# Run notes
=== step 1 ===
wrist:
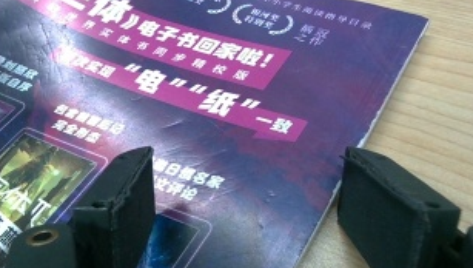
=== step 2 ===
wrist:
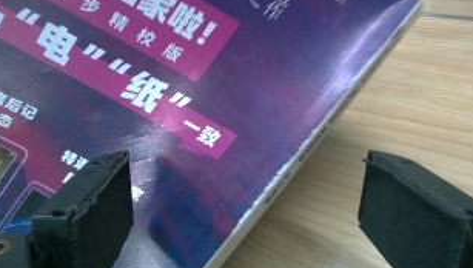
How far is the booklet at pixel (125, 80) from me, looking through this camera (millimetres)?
Depth: 128 millimeters.

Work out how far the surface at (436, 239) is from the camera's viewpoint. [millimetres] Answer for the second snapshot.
About 69 millimeters.

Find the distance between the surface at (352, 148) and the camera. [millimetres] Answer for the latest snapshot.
It's 163 millimeters away.

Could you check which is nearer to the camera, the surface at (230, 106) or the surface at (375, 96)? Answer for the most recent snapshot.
Pretty sure it's the surface at (230, 106).

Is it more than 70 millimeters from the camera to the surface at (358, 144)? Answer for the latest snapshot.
Yes

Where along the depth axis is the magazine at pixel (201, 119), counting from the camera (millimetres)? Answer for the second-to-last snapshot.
I'd estimate 125 millimeters.

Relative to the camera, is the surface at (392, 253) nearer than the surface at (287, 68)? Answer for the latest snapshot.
Yes

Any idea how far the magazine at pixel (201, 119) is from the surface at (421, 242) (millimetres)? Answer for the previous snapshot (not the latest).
Looks like 82 millimeters.

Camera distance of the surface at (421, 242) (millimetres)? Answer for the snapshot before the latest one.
Somewhere near 63 millimeters.

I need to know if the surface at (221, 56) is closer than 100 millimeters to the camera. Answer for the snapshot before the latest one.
No

